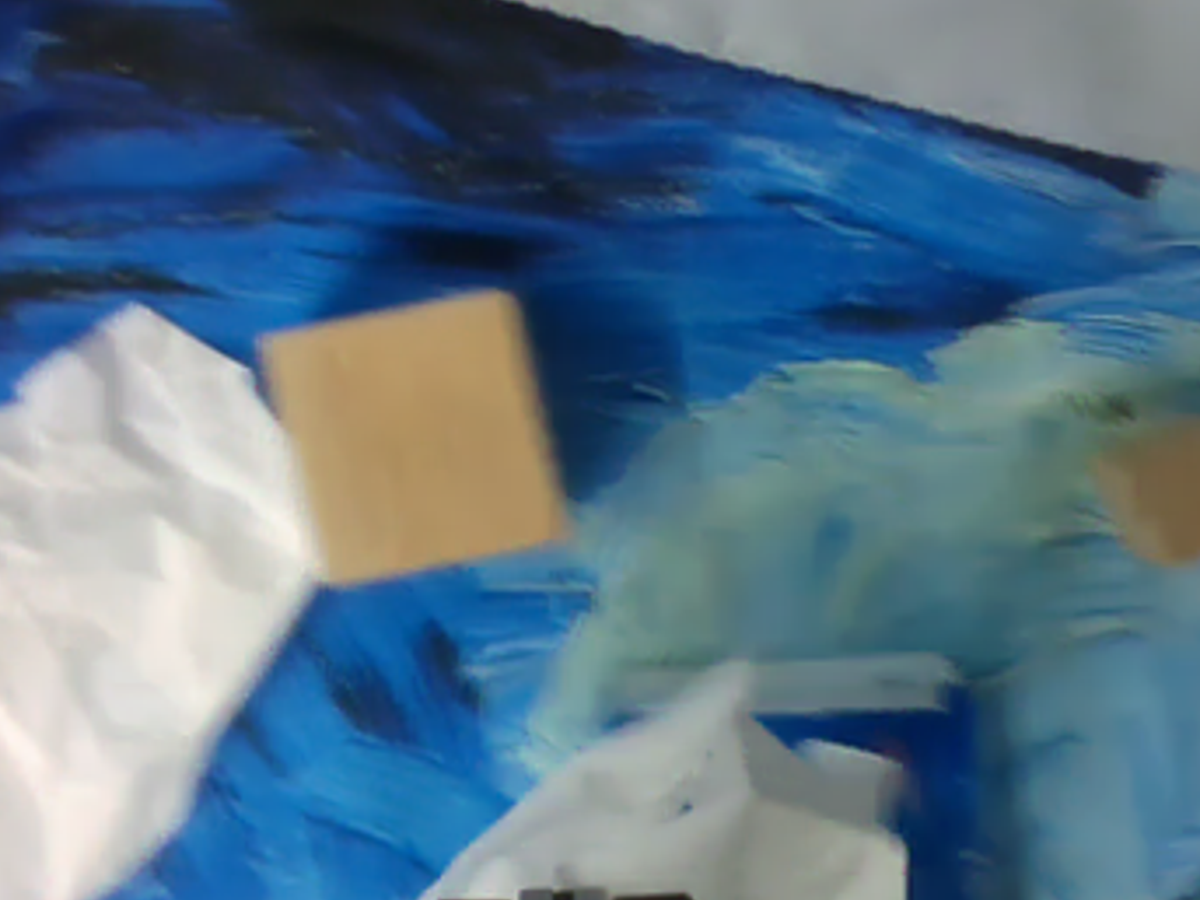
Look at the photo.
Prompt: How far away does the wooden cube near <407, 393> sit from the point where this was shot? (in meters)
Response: 0.37 meters

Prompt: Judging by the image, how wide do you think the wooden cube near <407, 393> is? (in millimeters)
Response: 57 millimeters

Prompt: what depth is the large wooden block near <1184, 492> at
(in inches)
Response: 16 inches

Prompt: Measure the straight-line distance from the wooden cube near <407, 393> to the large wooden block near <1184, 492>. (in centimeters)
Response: 20 centimeters

